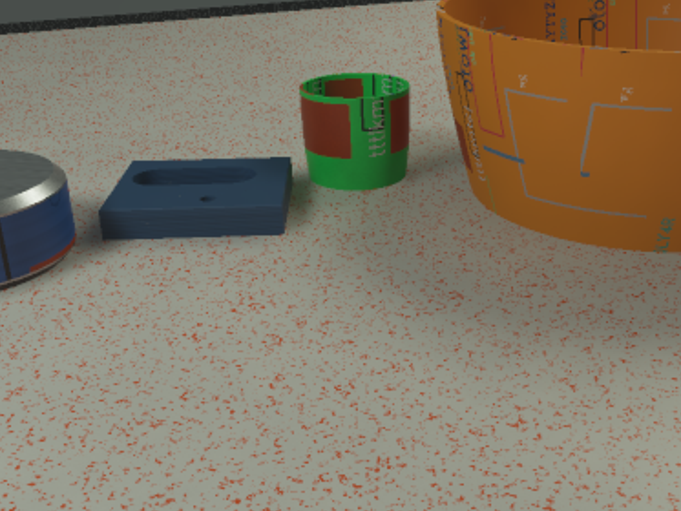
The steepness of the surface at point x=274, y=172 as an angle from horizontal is 0°.
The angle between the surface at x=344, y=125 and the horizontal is 89°.
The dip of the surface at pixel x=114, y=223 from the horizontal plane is 90°.
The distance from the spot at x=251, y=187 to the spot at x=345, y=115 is 6 centimetres.
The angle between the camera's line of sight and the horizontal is 24°.
